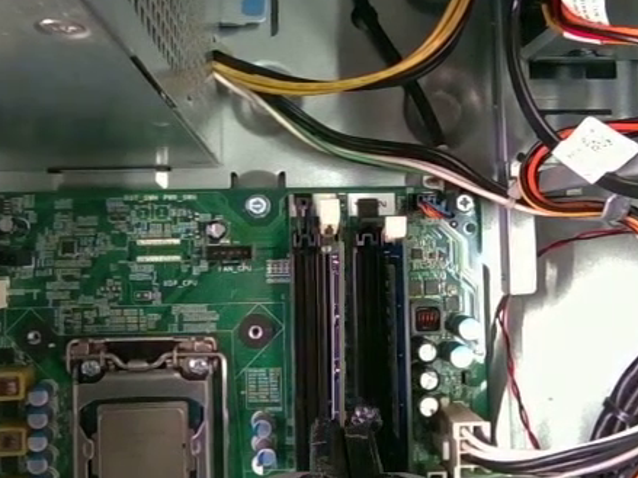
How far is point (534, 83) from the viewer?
0.212 meters

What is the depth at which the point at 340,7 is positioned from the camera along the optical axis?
0.698 ft

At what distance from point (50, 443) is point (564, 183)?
0.185 meters

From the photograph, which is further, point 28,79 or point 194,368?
point 194,368

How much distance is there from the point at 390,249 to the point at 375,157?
34 mm

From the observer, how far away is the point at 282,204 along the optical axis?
200mm

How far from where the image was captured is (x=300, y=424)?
0.636 feet

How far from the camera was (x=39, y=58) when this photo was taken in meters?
0.082

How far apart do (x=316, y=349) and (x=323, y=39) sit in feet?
0.369

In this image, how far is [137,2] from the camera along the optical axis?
8.6 cm

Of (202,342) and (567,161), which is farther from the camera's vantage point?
(202,342)

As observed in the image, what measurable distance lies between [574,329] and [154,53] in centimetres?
18.8

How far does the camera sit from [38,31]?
0.233 feet

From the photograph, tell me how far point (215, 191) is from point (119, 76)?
10.7 cm

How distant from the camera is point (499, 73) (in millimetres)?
214

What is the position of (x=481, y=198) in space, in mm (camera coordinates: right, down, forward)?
(59, -15, 210)

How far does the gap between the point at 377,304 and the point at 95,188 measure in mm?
106

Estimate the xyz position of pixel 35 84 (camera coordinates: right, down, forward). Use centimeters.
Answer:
(-4.9, -2.6, 9.6)

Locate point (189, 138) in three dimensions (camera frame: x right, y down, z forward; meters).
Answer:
(-0.034, -0.026, 0.149)

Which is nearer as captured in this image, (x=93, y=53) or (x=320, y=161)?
(x=93, y=53)

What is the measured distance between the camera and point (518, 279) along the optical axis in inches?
8.31

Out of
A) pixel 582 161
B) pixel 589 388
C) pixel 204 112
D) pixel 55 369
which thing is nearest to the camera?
pixel 582 161

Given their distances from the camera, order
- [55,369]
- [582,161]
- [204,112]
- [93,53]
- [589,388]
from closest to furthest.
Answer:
1. [93,53]
2. [582,161]
3. [204,112]
4. [55,369]
5. [589,388]
